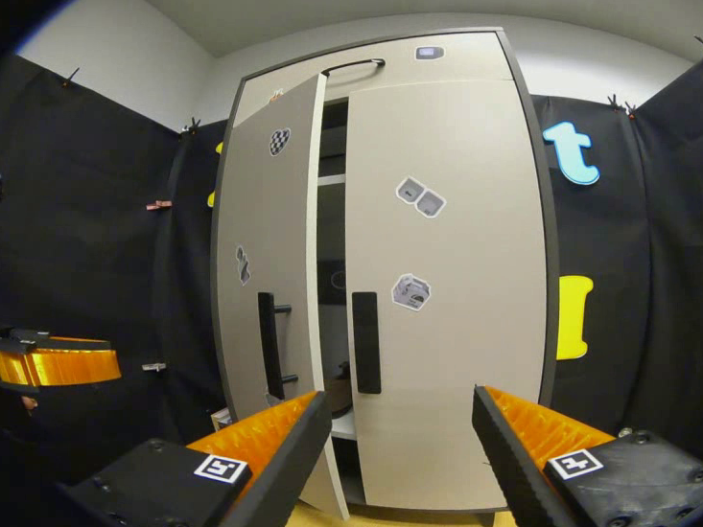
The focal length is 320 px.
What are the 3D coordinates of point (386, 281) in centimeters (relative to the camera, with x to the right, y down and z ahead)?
(4.2, 2.4, 35.7)

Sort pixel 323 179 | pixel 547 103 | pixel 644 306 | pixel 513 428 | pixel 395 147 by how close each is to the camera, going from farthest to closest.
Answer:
pixel 547 103
pixel 644 306
pixel 323 179
pixel 395 147
pixel 513 428

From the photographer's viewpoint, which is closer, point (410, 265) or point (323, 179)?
point (410, 265)

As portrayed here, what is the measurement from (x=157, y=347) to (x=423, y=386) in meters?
1.160

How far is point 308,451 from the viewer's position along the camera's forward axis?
0.105 meters

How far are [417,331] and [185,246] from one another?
1070mm

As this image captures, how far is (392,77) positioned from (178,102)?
1.677m

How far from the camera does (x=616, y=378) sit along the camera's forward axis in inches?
26.72

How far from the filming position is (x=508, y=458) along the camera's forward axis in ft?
0.241

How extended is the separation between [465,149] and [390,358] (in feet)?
1.013

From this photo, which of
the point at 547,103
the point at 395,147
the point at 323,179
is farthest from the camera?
the point at 547,103

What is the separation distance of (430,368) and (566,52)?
179.6 centimetres

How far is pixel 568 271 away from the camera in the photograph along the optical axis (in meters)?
0.771

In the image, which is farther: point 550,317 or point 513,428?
point 550,317

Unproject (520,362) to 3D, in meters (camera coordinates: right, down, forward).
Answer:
(0.196, 0.137, 0.305)

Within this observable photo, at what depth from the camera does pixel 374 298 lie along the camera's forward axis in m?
0.337

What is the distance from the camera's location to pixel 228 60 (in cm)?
154.6

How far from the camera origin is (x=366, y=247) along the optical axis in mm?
365

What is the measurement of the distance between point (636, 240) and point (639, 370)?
0.535m

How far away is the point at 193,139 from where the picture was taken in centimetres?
115.0

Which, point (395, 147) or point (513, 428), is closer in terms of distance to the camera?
point (513, 428)

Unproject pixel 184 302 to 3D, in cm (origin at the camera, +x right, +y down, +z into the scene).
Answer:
(-67.2, 17.5, 108.3)

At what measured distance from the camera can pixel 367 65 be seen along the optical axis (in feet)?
1.417
